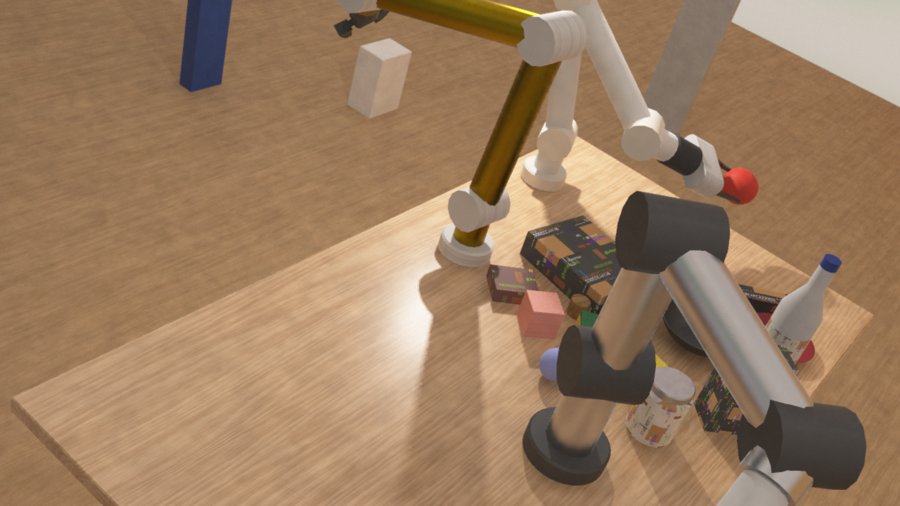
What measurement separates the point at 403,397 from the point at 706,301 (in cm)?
53.8

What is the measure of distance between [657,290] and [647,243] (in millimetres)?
93

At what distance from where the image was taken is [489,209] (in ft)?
5.878

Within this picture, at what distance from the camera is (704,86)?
520.3 centimetres

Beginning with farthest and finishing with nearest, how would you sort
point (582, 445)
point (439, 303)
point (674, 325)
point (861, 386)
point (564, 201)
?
point (861, 386) → point (564, 201) → point (674, 325) → point (439, 303) → point (582, 445)

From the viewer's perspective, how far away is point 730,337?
119.7 centimetres

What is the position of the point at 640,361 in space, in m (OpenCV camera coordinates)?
(0.270, 0.154, 1.377)

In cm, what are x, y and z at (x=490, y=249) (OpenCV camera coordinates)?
(7.7, -0.6, 186.0)

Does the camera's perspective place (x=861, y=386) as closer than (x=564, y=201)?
No

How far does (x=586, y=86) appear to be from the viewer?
15.793 ft

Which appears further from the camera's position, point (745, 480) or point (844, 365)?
point (844, 365)

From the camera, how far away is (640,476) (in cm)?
153.2

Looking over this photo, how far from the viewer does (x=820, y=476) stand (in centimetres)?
116.0

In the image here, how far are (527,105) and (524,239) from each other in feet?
1.135

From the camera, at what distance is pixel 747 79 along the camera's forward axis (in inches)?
213.99

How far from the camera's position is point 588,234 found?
1949mm

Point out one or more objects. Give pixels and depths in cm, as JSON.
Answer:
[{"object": "cylinder", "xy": [577, 306], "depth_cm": 179.2}, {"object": "box", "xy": [510, 283], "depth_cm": 179.8}]

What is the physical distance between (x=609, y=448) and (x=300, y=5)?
3663 mm
